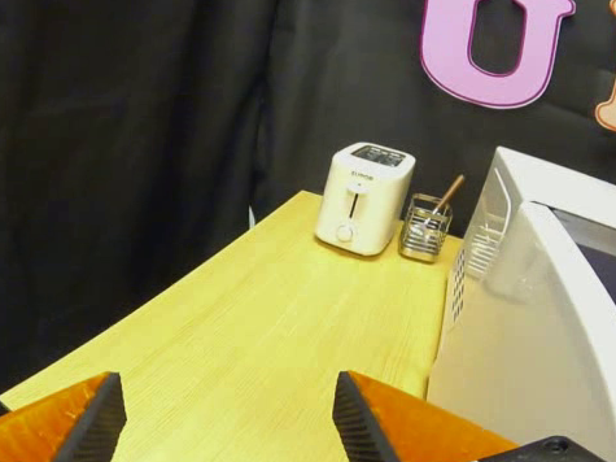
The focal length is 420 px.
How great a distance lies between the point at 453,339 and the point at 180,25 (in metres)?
0.620

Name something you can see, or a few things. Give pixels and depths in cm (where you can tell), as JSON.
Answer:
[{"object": "small glass holder", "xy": [427, 230]}, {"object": "white toaster", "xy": [366, 197], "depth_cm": 61.3}]

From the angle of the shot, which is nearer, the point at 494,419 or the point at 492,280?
the point at 494,419

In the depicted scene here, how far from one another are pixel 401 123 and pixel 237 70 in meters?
0.347

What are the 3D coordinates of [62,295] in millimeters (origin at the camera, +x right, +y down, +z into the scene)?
(-360, 118, 535)

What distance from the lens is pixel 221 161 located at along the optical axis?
81.0cm

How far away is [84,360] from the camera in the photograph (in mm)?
323

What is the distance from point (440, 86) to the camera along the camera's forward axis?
29.12 inches

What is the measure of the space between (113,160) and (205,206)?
0.314 m

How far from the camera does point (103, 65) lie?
1.517ft

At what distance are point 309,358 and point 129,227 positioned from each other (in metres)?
0.380

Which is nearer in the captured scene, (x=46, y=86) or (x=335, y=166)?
(x=46, y=86)

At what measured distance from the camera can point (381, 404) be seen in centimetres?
12.4

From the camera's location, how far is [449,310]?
0.504m

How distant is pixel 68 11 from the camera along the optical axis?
377mm

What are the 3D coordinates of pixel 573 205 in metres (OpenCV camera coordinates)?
(0.256, -0.020, 0.334)

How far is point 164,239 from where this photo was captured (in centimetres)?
75.4

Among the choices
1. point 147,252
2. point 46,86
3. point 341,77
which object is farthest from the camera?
point 341,77
